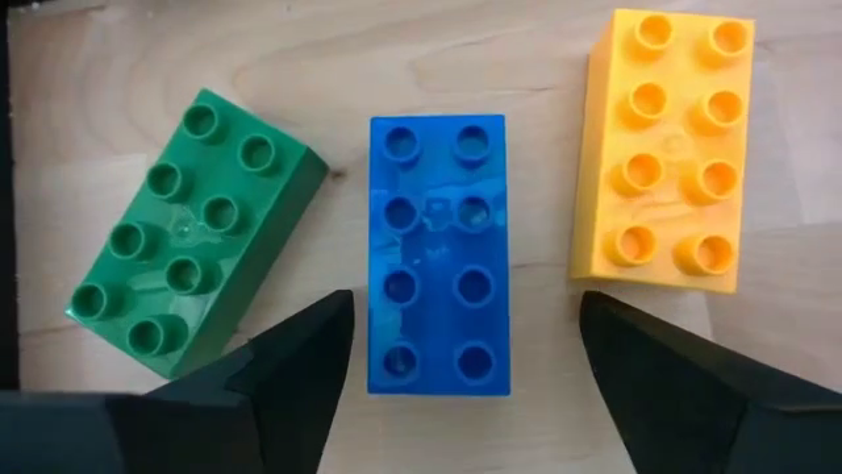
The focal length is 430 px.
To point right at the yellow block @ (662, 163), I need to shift 0.043 m right and 0.039 m up.
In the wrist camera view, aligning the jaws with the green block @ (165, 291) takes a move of 0.070 m left and 0.011 m up.
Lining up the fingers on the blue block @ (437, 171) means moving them 0.007 m left and 0.037 m up.
